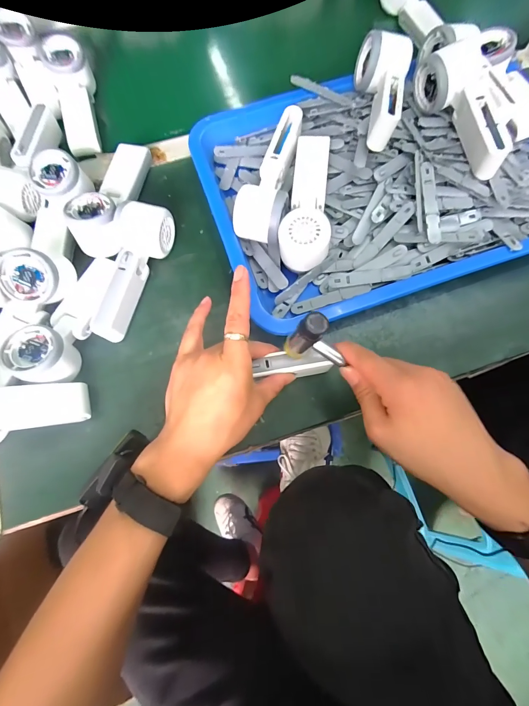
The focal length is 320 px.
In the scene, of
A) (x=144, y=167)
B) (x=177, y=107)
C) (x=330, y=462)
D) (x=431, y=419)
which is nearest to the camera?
(x=431, y=419)

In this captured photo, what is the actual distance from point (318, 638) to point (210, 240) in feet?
1.379

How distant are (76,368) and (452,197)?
1.559 feet

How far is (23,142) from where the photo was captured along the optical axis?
1.314ft

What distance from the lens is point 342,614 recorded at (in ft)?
0.796

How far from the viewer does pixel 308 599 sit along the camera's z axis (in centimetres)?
25.1

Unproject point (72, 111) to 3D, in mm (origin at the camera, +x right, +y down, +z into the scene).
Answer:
(-275, -345, 451)

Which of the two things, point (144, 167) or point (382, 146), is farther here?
point (144, 167)

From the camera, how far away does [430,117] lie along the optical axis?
40.9 cm

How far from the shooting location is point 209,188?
39.4cm

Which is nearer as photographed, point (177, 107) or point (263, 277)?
point (263, 277)

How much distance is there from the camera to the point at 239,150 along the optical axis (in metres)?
0.429

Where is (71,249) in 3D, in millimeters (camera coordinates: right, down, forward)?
(-233, -125, 381)

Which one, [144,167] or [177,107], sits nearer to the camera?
[144,167]

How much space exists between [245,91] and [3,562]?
242.3 centimetres

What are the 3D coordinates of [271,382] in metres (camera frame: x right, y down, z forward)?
(0.007, 0.029, 0.307)

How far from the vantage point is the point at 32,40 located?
1.569 feet

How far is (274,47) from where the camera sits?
1.662 meters

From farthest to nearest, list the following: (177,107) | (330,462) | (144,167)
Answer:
(177,107)
(330,462)
(144,167)

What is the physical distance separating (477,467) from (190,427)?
0.212m

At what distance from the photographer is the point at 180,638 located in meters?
0.423

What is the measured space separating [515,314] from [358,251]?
207 mm

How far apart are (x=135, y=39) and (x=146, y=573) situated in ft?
3.570
